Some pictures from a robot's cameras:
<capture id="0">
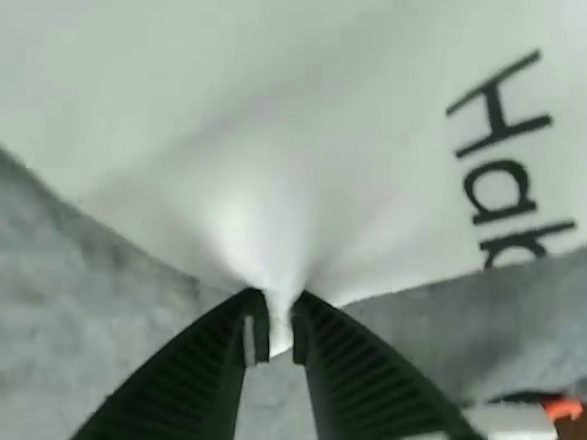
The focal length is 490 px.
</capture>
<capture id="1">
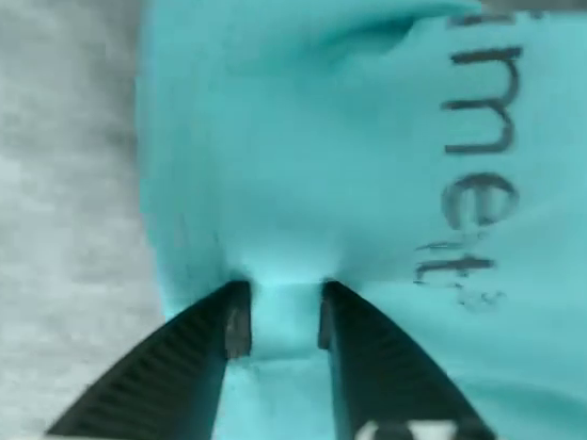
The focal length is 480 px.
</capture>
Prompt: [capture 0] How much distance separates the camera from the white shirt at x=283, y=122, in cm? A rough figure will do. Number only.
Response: 10

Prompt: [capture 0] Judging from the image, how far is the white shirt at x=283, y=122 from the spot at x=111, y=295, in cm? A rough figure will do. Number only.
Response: 6

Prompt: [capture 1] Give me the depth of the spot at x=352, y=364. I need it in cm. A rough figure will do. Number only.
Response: 10

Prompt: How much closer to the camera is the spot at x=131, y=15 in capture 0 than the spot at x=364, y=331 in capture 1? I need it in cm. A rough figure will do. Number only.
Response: 3

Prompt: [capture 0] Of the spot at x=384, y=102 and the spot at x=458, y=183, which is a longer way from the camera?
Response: spot at x=458, y=183

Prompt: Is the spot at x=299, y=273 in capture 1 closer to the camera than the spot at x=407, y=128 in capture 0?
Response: no

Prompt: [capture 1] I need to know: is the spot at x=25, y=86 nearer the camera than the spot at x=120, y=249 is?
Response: yes

